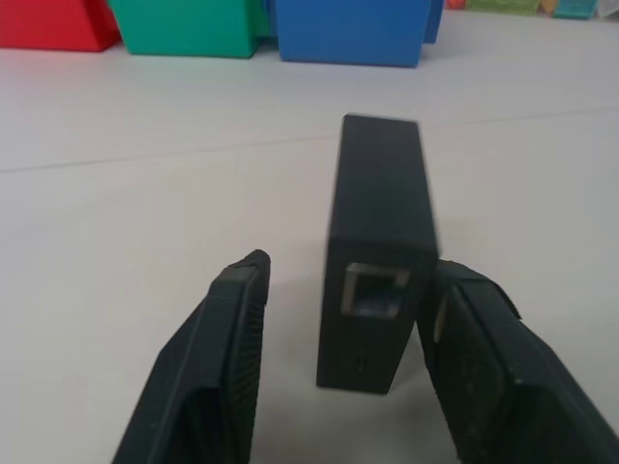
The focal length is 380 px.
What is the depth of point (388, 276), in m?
0.077
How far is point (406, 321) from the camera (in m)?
0.083
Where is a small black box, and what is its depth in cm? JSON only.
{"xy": [379, 208], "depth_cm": 8.0}
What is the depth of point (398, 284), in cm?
7.9
